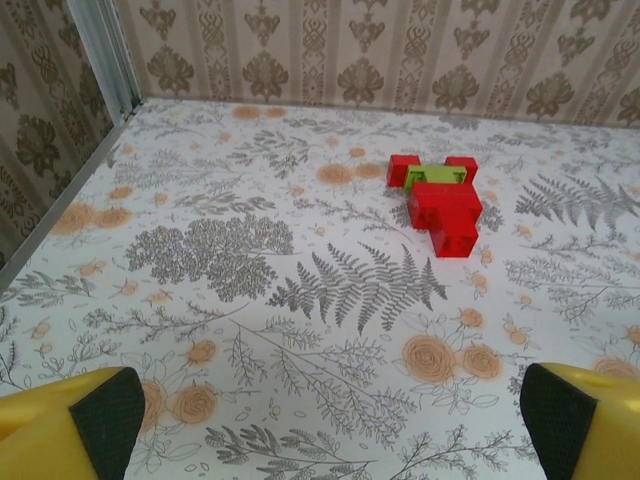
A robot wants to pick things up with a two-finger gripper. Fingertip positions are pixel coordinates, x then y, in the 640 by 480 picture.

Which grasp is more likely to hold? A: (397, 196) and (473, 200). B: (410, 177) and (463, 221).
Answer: A

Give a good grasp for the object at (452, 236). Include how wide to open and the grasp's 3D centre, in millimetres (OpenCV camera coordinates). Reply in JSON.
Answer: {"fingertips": [[398, 206], [482, 219]], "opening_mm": 87, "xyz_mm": [121, -29, 406]}

